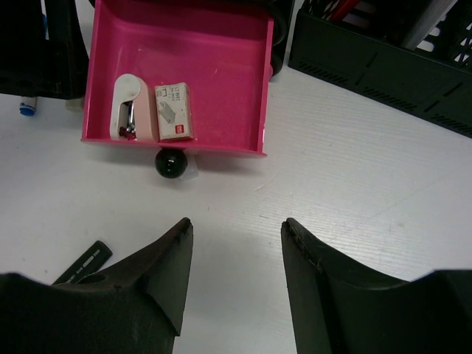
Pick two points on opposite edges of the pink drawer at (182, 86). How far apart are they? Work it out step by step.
Actual size ≈ 16.6 cm
Edges: (88, 78), (267, 95)
Size in the image = √((267 - 88)² + (95 - 78)²) = 180 px
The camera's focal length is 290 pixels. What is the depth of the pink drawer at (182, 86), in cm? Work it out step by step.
Distance = focal length · actual size / size in the image = 290 · 16.6 / 180 = 26.7 cm
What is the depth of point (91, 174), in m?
0.345
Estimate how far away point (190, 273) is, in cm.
31.5
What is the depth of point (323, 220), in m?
0.319
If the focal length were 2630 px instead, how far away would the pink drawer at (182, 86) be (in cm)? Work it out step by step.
Distance = focal length · actual size / size in the image = 2630 · 16.6 / 180 = 242.5 cm
